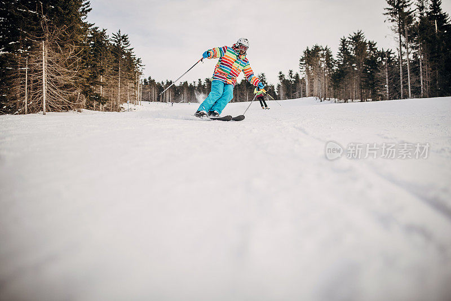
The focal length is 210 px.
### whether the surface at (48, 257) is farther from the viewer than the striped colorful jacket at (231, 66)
no

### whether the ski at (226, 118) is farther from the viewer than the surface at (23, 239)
yes

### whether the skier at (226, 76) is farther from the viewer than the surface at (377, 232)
yes

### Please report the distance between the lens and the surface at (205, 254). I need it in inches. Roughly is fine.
about 48 inches

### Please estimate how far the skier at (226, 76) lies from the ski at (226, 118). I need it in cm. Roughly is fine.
about 87 centimeters

